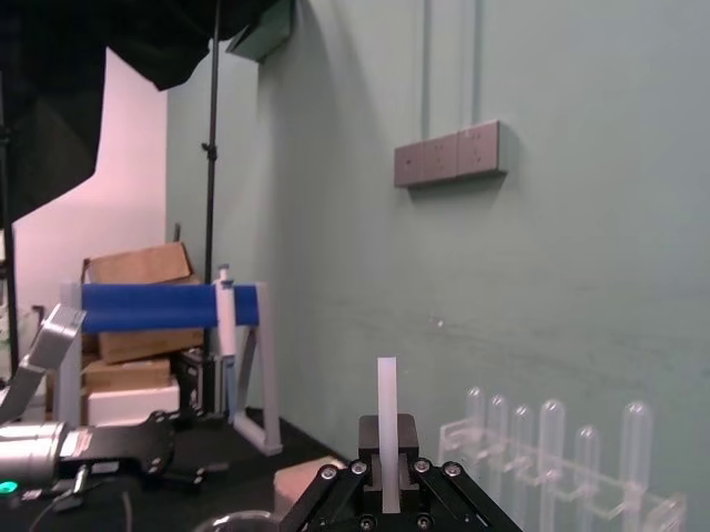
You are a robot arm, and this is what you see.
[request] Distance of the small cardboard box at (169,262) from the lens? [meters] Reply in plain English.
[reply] Close to 1.795 m.
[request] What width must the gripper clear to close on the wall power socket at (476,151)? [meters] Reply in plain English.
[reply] 0.091 m wide.
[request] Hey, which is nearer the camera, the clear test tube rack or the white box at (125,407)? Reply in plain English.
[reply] The clear test tube rack is nearer the lens.
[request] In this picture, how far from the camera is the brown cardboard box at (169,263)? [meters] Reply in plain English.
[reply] Depth: 1.792 m.
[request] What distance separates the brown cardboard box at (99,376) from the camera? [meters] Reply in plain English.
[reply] Around 1.660 m.
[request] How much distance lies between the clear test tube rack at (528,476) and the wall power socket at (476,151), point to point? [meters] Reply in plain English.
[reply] Just about 0.632 m.
